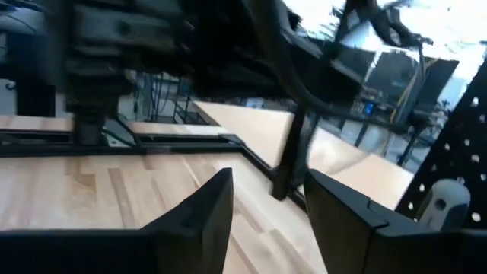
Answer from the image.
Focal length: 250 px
<question>The peg board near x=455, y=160, left of the hand or right of it?</question>
<answer>right</answer>
<question>How far does the TCP still need to travel forward to reach the level of the peg board, in centimetres?</question>
<answer>approximately 13.6 cm</answer>
